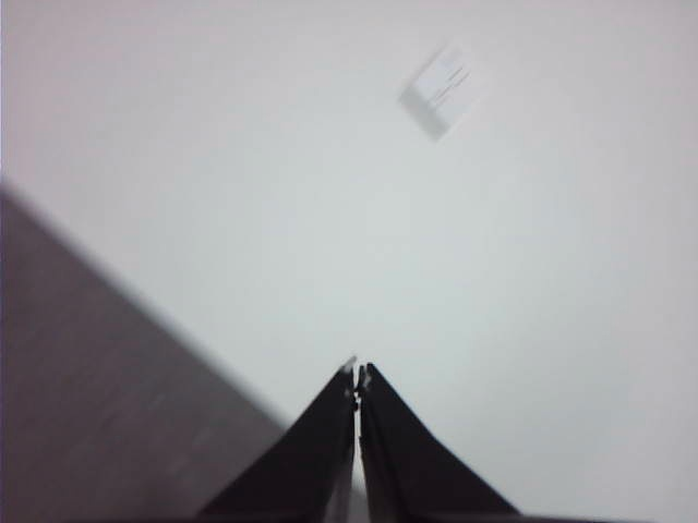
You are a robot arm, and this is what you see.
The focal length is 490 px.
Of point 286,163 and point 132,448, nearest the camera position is point 132,448.
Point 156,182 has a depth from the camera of 67.5 centimetres.
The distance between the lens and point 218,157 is 67.6 centimetres.
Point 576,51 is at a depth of 67.2 centimetres.
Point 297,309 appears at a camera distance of 73.6 centimetres.
